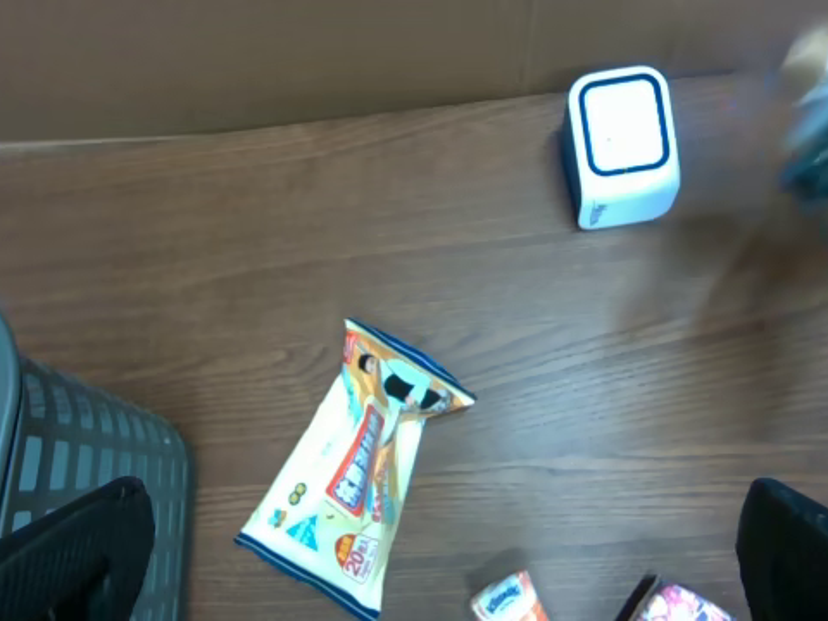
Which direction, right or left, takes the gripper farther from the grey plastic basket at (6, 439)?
right
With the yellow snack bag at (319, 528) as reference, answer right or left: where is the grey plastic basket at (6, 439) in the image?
left
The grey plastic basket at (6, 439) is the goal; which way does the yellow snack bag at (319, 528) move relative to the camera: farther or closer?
closer
